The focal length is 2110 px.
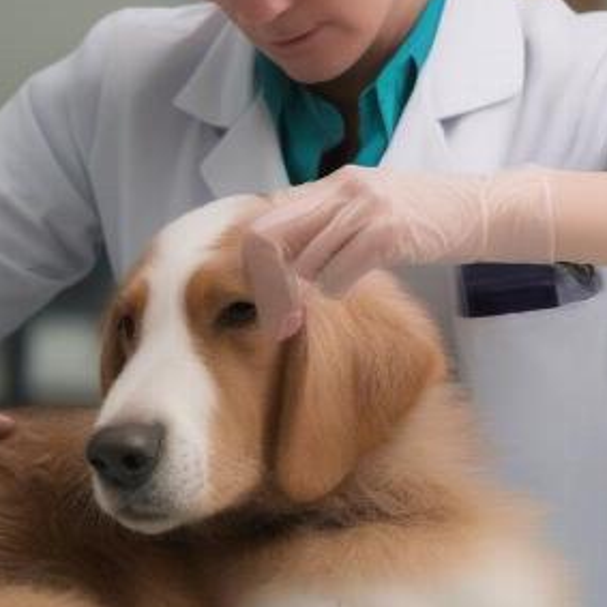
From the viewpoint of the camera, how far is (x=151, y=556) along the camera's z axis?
123 cm

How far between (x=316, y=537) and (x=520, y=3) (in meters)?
0.62

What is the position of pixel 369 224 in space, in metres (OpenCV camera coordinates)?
(0.04, -0.04, 1.19)

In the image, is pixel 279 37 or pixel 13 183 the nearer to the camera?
pixel 279 37

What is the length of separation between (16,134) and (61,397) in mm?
1920

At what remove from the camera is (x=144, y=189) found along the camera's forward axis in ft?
5.33

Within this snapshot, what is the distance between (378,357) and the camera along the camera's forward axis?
3.93ft

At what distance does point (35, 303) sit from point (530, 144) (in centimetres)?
46

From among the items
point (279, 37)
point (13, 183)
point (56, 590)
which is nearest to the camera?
point (56, 590)

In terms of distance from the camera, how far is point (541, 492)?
152 cm

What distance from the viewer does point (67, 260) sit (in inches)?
68.9

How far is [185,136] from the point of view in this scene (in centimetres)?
161

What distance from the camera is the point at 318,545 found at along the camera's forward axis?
1194 millimetres

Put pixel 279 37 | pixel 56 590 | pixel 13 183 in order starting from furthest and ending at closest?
pixel 13 183, pixel 279 37, pixel 56 590

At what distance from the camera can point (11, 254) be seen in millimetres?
1716

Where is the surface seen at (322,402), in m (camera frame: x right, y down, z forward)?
(0.01, 0.05, 1.18)

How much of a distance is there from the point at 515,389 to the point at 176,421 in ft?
1.36

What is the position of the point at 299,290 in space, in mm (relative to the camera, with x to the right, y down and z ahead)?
(-2, -7, 1166)

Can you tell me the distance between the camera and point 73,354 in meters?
3.59

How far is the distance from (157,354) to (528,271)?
335 millimetres

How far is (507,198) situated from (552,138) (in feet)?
0.95

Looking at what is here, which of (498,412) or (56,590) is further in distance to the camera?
(498,412)

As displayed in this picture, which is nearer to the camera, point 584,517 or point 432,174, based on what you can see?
point 432,174
